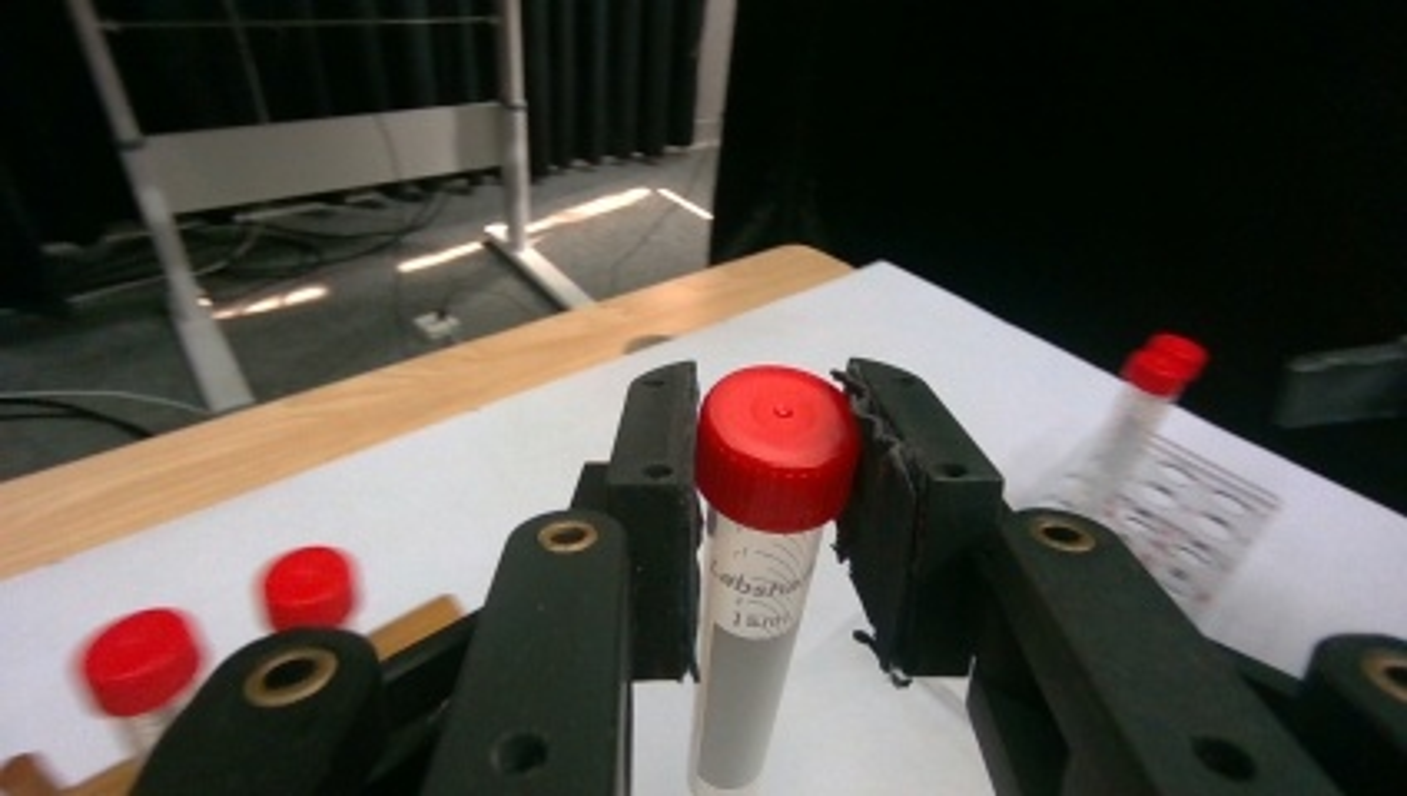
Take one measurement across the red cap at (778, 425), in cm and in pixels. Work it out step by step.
Actual span ≈ 2.1 cm
Opposite edges: (778, 366), (778, 532)
Apparent span = 532 - 366 = 166 px
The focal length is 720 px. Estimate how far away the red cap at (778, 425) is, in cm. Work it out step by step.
Distance = focal length * actual span / apparent span = 720 * 2.1 / 166 = 9.1 cm
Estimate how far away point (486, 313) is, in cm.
163.9
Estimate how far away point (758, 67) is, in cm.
142.6
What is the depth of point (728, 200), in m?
1.608
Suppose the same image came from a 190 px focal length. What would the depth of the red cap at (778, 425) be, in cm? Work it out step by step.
Distance = focal length * actual span / apparent span = 190 * 2.1 / 166 = 2.4 cm
